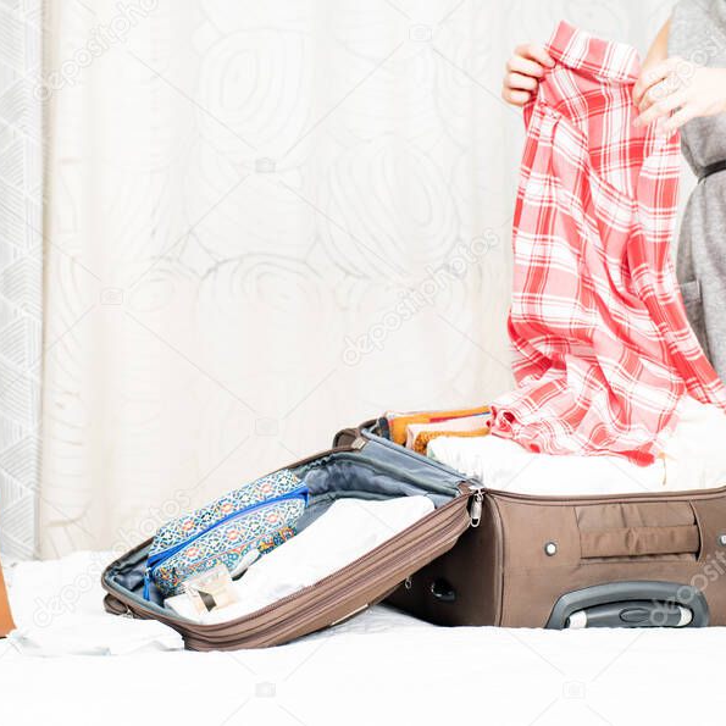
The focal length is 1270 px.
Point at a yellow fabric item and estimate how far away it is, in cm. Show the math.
Position in the image: (425, 417)
Edge pixels: (389, 427), (488, 406)
Apparent size = √((488 - 389)² + (427 - 406)²) = 101 px
Real size ≈ 16.9 cm
Distance = focal length × real size / apparent size = 1270 × 16.9 / 101 = 212.5 cm
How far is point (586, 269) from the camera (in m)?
2.034
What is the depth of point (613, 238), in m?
2.029
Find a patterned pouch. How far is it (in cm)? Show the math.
Position in the image: (226, 531)
Edge pixels: (148, 574), (306, 488)
Apparent size = √((306 - 148)² + (574 - 488)²) = 180 px
Real size ≈ 26.0 cm
Distance = focal length × real size / apparent size = 1270 × 26.0 / 180 = 183.4 cm
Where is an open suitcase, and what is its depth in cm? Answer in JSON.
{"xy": [492, 554], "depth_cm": 171.8}
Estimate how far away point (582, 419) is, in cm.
194.5
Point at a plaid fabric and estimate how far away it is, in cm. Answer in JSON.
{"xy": [603, 277], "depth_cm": 202.3}
